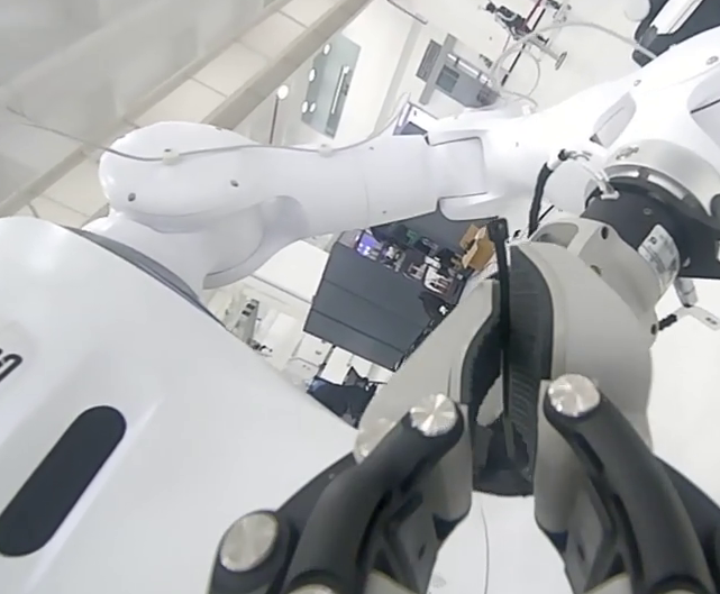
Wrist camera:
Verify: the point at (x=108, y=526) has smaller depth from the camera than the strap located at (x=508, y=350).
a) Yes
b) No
b
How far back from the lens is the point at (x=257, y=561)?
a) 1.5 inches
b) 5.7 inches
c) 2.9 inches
c
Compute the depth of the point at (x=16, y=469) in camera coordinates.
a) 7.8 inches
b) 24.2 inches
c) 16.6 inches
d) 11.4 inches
d
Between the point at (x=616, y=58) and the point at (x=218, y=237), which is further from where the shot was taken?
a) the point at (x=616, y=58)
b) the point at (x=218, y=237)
a
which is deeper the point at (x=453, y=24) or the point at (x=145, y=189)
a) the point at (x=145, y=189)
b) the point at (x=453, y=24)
b
